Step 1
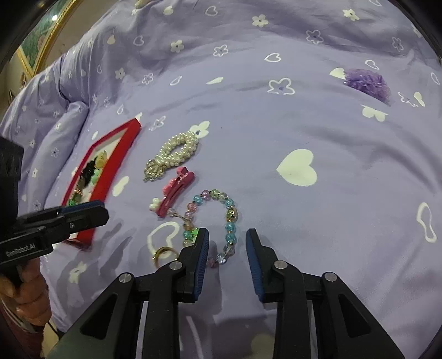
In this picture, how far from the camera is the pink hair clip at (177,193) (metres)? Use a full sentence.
The camera is separated from the pink hair clip at (177,193) by 0.171 m.
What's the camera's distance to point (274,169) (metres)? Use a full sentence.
The estimated depth of point (274,169) from the camera is 0.151 m.
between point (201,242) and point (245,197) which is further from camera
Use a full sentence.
In this photo, of point (201,242) and point (245,197), the more distant one is point (245,197).
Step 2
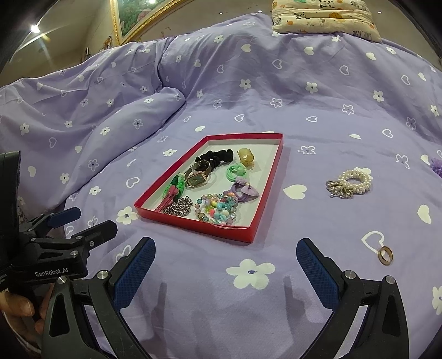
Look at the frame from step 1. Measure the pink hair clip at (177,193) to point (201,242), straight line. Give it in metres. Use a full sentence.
The pink hair clip at (177,193) and point (201,242) sit about 0.083 m from each other.
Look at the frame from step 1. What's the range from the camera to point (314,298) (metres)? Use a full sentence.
Point (314,298) lies at roughly 0.062 m from the camera.
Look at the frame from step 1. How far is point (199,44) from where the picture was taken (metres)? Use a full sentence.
The camera is separated from point (199,44) by 0.343 m.
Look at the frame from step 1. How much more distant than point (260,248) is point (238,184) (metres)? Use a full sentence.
Relative to the camera, point (238,184) is deeper than point (260,248) by 0.061 m.
